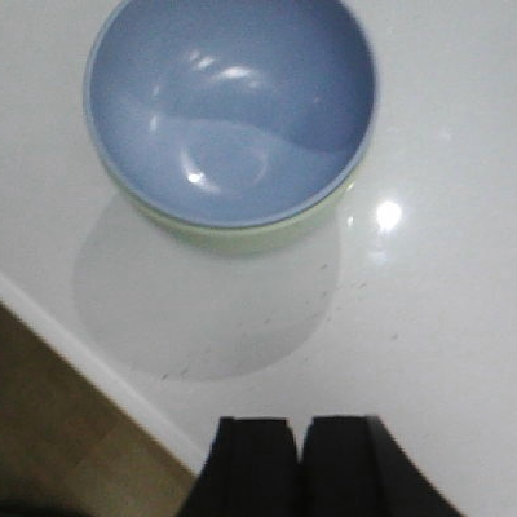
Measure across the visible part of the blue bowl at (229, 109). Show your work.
Real size ≈ 13.2 cm
Edge pixels: (85, 114), (372, 114)
Size in pixels = 372 − 85 = 287 px
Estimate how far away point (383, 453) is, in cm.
10.0
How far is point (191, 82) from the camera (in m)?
0.348
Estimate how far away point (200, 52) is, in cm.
34.2
